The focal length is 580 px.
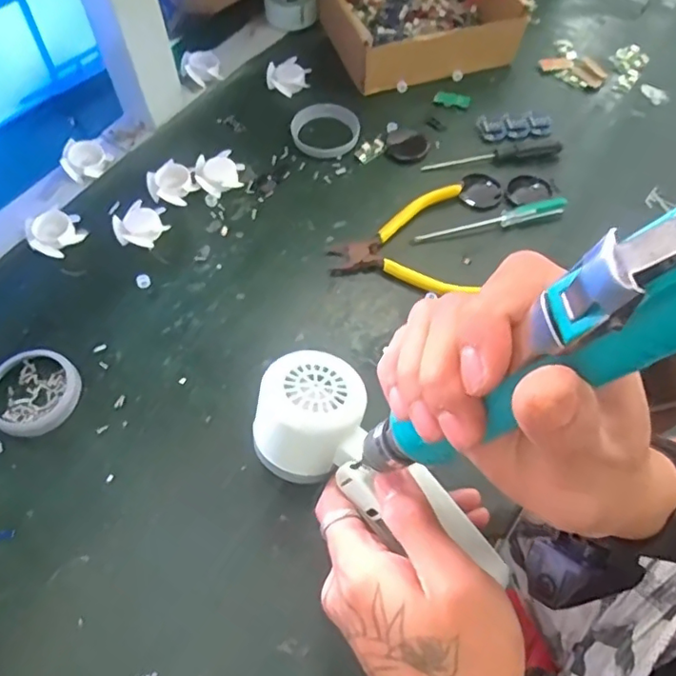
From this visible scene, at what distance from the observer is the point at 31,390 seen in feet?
1.271

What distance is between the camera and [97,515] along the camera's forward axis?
0.351m

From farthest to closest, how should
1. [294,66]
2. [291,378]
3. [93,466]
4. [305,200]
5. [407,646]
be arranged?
[294,66]
[305,200]
[93,466]
[291,378]
[407,646]

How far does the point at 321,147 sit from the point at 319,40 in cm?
16.0

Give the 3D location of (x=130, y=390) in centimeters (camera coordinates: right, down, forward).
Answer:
(-13.9, 3.5, 38.8)

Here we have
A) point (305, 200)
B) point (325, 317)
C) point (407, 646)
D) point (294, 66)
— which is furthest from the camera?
point (294, 66)

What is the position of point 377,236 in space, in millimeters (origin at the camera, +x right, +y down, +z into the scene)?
(30, -78, 442)

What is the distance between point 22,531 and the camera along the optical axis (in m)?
0.345

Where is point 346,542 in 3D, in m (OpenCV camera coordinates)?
(0.004, 0.099, 0.280)

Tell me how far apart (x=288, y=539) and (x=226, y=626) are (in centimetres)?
5.7

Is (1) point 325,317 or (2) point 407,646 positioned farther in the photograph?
(1) point 325,317

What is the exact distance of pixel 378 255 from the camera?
435mm

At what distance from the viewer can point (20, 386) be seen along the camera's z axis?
39.0 centimetres

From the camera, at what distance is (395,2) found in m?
0.570

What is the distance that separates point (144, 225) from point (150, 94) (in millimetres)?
120

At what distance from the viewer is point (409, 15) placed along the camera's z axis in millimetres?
562

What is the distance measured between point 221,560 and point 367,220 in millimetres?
270

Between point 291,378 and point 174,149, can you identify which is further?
point 174,149

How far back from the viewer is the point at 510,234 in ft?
1.477

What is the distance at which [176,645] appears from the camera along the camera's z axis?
0.319 meters

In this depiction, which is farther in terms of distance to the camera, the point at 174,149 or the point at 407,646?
the point at 174,149

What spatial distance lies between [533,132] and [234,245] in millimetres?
284

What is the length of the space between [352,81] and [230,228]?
200 millimetres
